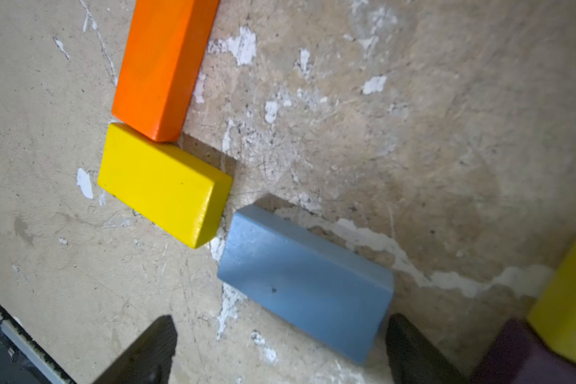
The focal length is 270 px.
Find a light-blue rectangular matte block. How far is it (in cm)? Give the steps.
Position in the image: (310, 280)
Opposite edges: (225, 244), (381, 320)
Size in pixels = √((381 − 225)² + (320 − 244)²) = 174 px
Actual size ≈ 6.0 cm
Depth = focal length × actual size ÷ size in pixels = 270 × 6.0 ÷ 174 = 9.3 cm
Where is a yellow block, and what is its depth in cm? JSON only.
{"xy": [159, 180], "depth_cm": 11.2}
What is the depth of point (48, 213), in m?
0.17
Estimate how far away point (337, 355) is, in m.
0.11
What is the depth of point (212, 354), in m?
0.13
